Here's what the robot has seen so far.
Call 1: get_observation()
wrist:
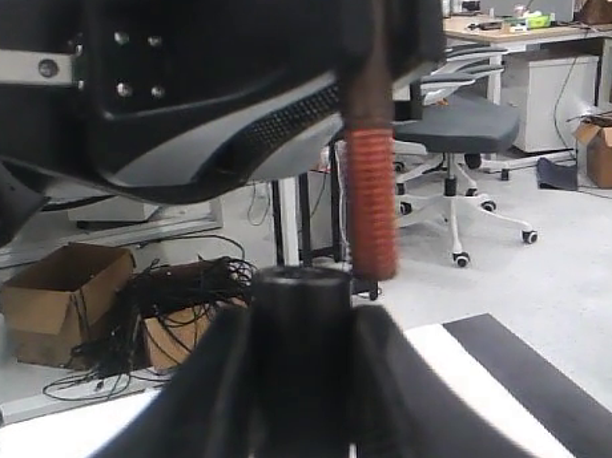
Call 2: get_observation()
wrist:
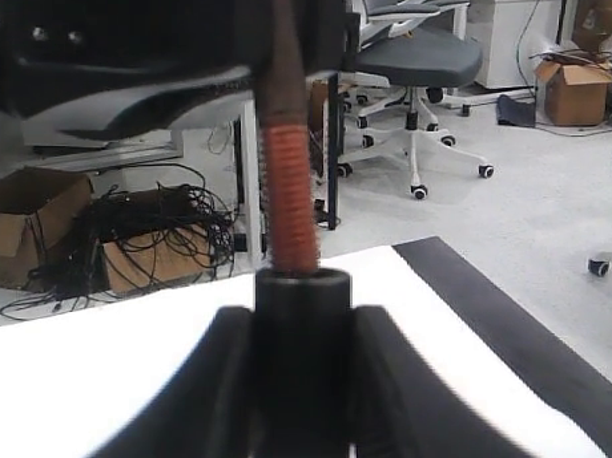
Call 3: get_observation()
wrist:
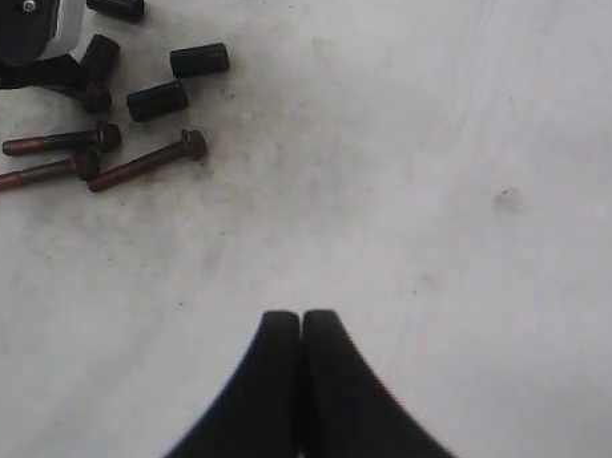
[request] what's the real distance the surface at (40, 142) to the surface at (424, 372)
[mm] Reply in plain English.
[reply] Approximately 263 mm.
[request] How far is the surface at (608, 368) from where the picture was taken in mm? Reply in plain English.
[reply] It's 338 mm away.
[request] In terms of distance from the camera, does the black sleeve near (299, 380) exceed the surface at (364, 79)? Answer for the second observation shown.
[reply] no
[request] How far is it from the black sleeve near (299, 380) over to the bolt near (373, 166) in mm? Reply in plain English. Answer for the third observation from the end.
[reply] Approximately 37 mm.
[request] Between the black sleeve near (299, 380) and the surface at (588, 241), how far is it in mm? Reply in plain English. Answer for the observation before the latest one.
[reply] approx 2374 mm
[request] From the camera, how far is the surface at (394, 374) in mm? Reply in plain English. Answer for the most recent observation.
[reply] Close to 349 mm.
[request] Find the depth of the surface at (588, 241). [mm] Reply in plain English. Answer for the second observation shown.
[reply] The camera is 2273 mm from the surface at (588, 241).
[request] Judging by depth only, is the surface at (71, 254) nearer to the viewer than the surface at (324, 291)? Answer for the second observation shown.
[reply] no
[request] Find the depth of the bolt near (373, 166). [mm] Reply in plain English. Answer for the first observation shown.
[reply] About 105 mm from the camera.
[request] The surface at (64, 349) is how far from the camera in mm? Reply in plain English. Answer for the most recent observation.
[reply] It's 374 mm away.
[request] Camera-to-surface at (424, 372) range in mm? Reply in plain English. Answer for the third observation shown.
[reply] Close to 348 mm.
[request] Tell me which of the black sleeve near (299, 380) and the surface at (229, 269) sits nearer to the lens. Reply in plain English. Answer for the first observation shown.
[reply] the black sleeve near (299, 380)
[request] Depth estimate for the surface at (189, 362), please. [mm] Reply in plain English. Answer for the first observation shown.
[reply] 96 mm, roughly.
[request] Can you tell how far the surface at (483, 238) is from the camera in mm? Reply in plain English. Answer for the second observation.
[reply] That's 2289 mm.
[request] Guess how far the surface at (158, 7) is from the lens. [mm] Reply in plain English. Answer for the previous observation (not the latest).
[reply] The depth is 122 mm.
